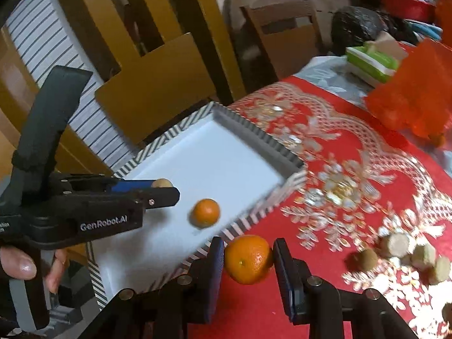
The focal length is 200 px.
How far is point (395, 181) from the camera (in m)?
0.211
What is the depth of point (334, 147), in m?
0.262
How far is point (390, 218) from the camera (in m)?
0.191
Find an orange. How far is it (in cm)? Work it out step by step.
Location: (204, 212)
Endpoints: (205, 198), (205, 227)
Size in the image = 227 - 198 = 29 px
Actual size: about 3.3 cm
Distance from the camera = focal length * actual size / size in the image = 200 * 3.3 / 29 = 22.8 cm
